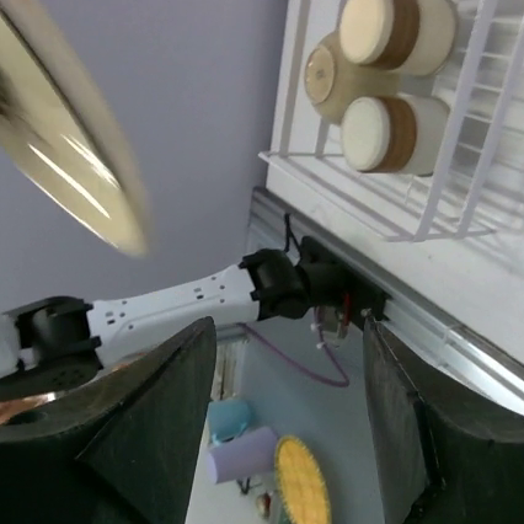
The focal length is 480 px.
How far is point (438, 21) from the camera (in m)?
0.420
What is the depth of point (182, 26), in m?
0.724
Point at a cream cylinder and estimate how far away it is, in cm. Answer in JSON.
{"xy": [395, 28], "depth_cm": 40.4}
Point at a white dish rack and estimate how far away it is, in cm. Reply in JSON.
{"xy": [402, 207], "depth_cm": 57.7}
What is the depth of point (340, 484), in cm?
76.4
